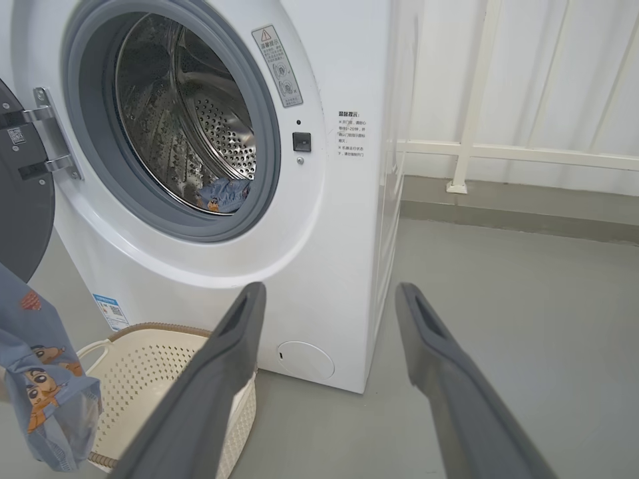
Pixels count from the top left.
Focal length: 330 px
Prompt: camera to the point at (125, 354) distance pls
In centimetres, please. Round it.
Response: 56 cm

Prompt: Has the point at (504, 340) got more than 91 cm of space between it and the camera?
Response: no

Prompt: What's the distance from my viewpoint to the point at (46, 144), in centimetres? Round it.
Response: 45 cm

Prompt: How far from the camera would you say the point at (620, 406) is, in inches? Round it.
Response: 20 in

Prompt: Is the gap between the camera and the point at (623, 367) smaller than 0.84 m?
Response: yes

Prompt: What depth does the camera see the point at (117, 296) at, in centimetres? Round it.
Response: 62 cm

